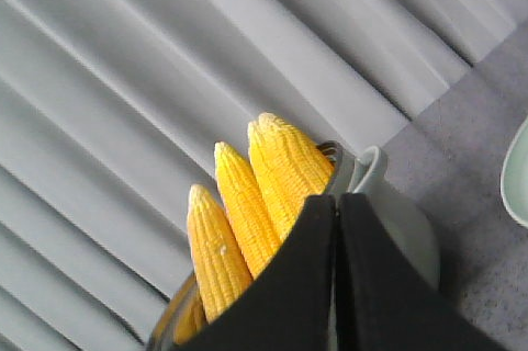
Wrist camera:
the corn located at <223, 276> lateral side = Left.
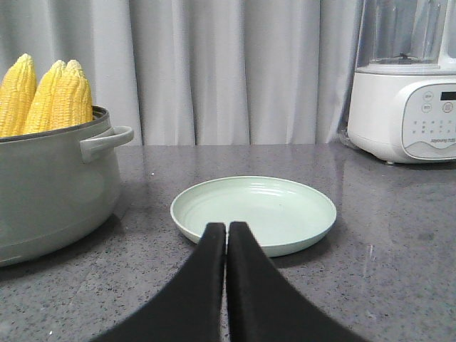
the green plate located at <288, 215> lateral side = Right.
